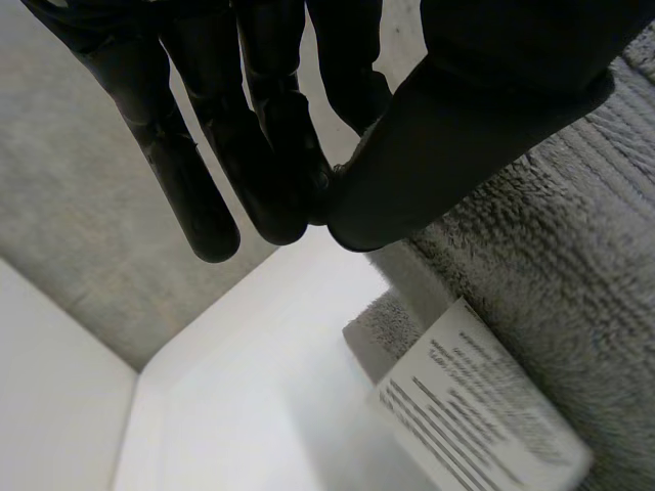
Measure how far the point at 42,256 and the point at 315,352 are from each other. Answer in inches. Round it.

17 in

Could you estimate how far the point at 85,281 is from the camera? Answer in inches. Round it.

23 in

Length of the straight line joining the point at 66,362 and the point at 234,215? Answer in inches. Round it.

12 in

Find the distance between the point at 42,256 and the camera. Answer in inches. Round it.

22 in

